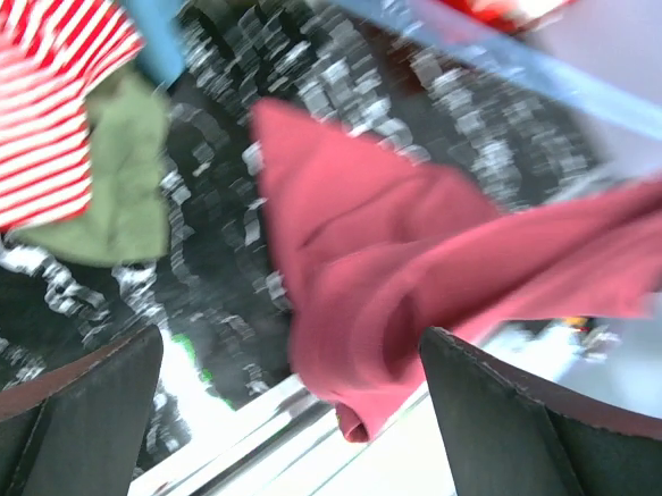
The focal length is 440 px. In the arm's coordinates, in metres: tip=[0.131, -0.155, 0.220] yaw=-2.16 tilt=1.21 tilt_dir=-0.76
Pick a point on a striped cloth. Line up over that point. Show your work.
Striped cloth: pixel (19, 62)
Going straight down, the gripper lands at: (179, 378)
Gap right in the picture ≈ -0.127 m
Gap up in the picture ≈ 0.175 m
Picture right, in the arm's axes = (cos(yaw), sin(yaw)) = (cos(-2.16), sin(-2.16)) = (-0.556, -0.831)
Picture up, in the arm's axes = (-sin(yaw), cos(yaw)) = (0.831, -0.556)
Move = gap right × picture right + gap up × picture up = -0.127 × (-0.556, -0.831) + 0.175 × (0.831, -0.556) = (0.216, 0.008) m
Target = tip + move = (0.131, -0.155) + (0.216, 0.008) = (0.347, -0.147) m
Length of the move = √(0.216² + 0.008²) = 0.216 m
Lined up before moving (within 0.02 m)? 0.216 ≥ 0.02, so no
